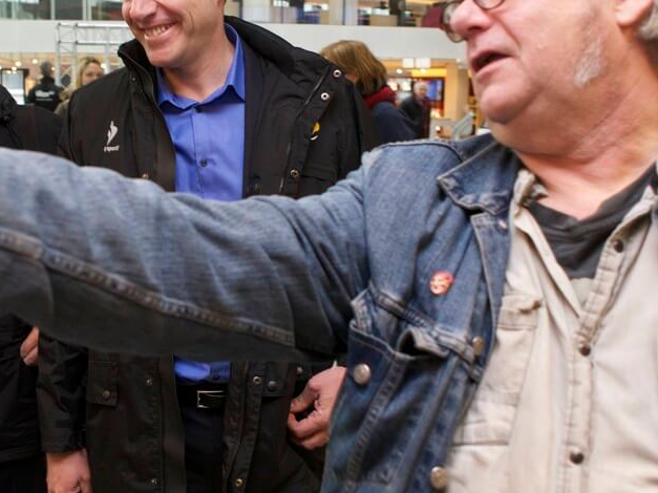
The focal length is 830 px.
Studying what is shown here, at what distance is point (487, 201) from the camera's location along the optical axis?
1295 millimetres

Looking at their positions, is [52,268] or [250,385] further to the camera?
[250,385]

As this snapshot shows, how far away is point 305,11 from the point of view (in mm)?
21267

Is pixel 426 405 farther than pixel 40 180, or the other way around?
pixel 426 405

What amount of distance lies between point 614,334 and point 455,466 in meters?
0.29

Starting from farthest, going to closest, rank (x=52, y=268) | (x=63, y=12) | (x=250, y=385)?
(x=63, y=12), (x=250, y=385), (x=52, y=268)

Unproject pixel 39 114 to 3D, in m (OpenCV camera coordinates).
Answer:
(-0.88, -0.40, 2.43)

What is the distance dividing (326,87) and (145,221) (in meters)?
1.25

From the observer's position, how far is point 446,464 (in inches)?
48.0

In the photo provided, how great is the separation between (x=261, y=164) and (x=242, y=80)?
28 cm

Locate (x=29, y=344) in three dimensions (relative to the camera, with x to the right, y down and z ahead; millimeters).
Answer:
(-831, 274, 2243)

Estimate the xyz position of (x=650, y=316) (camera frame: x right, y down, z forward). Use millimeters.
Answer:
(437, 95, 1192)

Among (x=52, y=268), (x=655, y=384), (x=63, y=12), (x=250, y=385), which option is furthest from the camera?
(x=63, y=12)

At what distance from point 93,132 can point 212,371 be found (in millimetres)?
693

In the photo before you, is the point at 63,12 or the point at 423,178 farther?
the point at 63,12

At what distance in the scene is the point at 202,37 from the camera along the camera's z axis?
83.5 inches

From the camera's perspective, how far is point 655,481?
1.16m

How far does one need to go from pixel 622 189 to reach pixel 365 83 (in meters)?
4.23

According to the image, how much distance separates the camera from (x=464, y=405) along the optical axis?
47.4 inches

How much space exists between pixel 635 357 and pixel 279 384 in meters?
1.04

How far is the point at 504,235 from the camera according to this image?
4.16ft

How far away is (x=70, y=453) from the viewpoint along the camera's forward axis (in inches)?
83.9

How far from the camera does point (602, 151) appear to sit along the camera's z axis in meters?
1.34
